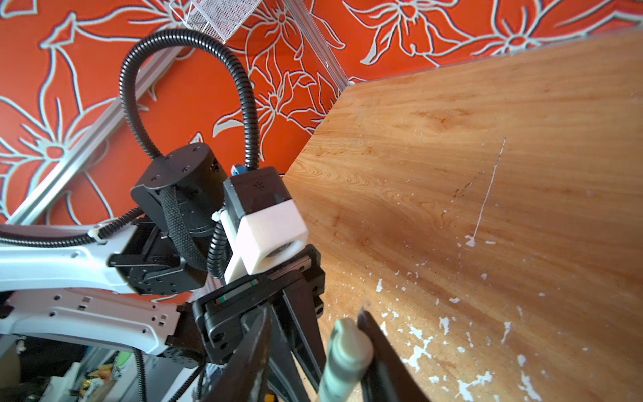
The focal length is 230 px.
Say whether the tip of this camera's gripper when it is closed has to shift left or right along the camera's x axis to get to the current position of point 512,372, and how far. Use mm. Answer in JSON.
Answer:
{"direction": "right", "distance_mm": 198}

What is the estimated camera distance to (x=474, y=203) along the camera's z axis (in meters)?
0.330

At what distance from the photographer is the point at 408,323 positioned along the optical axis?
0.301 metres

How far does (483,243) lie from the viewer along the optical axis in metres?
0.296

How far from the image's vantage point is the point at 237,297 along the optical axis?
15.5 cm

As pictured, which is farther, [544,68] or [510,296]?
[544,68]

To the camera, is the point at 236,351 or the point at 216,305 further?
the point at 216,305

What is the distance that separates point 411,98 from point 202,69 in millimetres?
554

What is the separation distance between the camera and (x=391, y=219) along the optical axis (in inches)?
15.91

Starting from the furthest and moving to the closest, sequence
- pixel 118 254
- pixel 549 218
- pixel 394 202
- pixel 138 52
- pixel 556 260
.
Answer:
pixel 394 202 > pixel 549 218 > pixel 556 260 > pixel 118 254 > pixel 138 52

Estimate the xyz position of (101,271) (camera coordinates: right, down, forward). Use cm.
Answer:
(-20.7, 7.1, 21.9)

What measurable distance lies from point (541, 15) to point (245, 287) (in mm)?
613

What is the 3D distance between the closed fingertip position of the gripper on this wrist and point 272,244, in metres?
0.036

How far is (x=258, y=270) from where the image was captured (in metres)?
0.121

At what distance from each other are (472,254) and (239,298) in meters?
0.298

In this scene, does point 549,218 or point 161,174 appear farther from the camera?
point 549,218

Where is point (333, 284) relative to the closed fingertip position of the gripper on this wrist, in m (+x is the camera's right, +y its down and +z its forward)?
(0.036, 0.102, 0.314)

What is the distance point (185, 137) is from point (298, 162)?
332 millimetres

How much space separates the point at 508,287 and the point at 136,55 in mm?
403

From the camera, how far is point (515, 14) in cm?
41.2

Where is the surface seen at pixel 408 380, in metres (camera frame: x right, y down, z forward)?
(0.025, 0.047, 0.061)

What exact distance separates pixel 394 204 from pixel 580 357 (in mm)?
263

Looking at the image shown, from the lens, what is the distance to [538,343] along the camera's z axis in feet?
0.730

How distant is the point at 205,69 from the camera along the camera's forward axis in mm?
614

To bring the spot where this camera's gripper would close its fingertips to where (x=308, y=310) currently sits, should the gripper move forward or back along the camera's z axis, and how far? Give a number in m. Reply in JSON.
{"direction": "forward", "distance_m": 0.065}

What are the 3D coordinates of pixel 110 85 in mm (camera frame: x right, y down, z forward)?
(-471, -236, 520)

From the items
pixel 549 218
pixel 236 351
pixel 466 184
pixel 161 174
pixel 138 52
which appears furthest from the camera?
pixel 466 184
